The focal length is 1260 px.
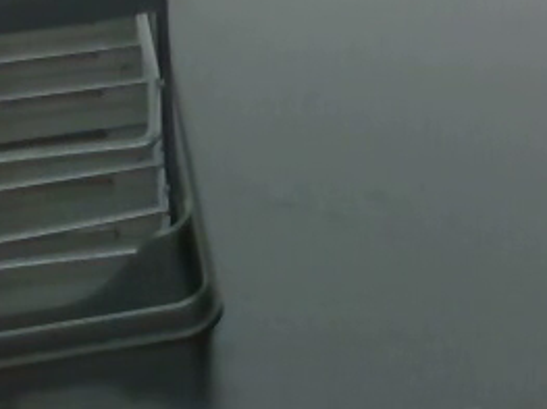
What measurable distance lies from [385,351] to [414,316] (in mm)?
19

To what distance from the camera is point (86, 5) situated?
341 millimetres

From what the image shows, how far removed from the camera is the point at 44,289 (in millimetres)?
425

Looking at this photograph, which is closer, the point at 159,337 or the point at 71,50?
the point at 159,337

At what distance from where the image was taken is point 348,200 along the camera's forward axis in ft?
1.534

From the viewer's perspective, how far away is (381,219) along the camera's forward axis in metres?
0.458

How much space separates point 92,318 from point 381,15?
23.0cm

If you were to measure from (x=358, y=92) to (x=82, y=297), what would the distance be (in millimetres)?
167

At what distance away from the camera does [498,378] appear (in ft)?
1.295

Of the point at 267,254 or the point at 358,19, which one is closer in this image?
the point at 267,254

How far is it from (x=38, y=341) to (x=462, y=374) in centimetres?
13.7

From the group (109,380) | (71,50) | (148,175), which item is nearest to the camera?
(109,380)

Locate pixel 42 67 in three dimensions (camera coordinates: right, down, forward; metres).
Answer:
(-0.098, -0.058, 0.539)

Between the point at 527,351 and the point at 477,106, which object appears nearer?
the point at 527,351

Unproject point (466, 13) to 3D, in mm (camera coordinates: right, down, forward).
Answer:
(86, -85, 570)

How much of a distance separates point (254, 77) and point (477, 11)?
0.111 m

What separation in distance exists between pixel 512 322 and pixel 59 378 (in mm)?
149

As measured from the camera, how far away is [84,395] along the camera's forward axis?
0.394 m

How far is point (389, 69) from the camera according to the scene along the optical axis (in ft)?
1.758

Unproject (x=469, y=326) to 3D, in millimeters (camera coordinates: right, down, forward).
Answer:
(64, 40, 413)

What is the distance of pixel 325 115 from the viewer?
1.677ft

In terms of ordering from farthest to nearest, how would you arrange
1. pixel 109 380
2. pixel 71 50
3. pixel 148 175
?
pixel 71 50 > pixel 148 175 > pixel 109 380

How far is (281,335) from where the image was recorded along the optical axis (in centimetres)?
41.2
